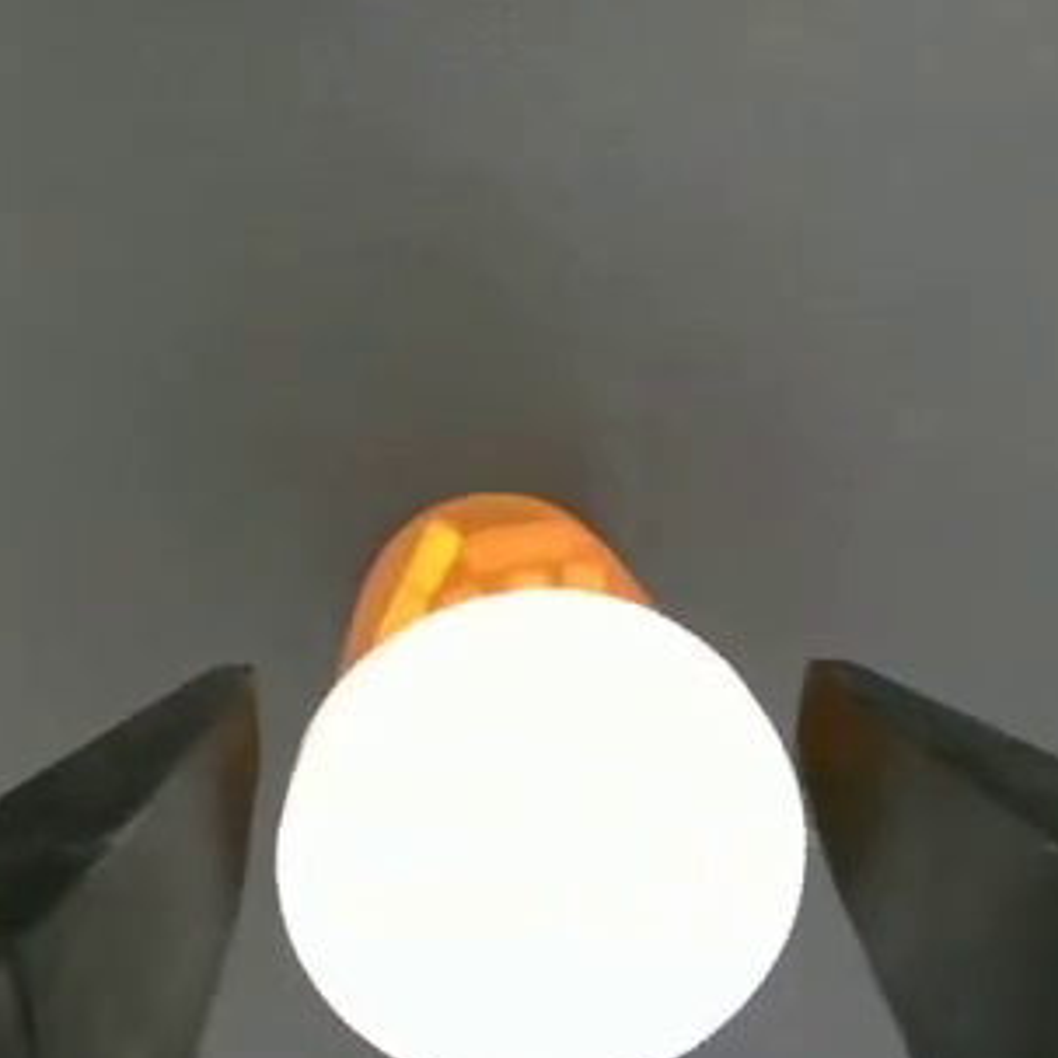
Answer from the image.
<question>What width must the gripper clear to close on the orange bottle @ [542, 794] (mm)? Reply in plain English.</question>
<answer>Somewhere near 46 millimeters.</answer>
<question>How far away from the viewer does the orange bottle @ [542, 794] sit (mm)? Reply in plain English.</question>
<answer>I'd estimate 95 millimeters.</answer>
